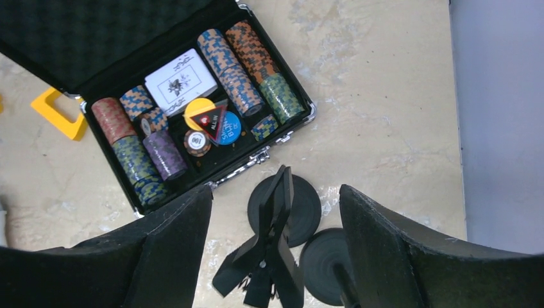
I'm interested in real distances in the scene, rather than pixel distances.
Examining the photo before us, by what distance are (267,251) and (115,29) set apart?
0.39m

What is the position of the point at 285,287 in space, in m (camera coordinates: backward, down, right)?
(-0.147, 0.069, 0.004)

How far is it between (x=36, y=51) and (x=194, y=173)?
0.25m

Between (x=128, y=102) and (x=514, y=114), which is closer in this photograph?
(x=514, y=114)

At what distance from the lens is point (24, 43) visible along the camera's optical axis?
0.34 m

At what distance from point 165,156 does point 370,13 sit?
387mm

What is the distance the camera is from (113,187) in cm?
43.9

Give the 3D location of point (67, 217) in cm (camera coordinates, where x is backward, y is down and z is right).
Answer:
(-43.9, 9.6, -33.4)

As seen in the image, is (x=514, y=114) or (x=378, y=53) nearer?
(x=514, y=114)

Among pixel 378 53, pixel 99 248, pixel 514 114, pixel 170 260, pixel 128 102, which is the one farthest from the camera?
pixel 378 53

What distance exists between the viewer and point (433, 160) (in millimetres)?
416

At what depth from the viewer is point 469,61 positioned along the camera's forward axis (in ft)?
1.39

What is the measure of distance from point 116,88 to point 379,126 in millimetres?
402

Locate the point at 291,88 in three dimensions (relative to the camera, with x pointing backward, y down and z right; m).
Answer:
(-0.403, -0.100, 0.021)

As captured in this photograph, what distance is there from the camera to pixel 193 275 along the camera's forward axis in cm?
12.0

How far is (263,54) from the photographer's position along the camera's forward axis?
1.308 feet

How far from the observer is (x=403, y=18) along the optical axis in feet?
1.44

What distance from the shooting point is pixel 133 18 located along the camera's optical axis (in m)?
0.38

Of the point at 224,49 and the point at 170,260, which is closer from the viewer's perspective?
the point at 170,260

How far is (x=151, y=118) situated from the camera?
0.40m

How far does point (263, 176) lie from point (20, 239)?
0.40 m

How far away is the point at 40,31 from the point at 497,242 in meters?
0.65

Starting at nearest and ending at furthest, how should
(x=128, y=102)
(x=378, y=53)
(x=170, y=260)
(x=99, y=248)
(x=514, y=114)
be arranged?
(x=99, y=248) < (x=170, y=260) < (x=514, y=114) < (x=128, y=102) < (x=378, y=53)
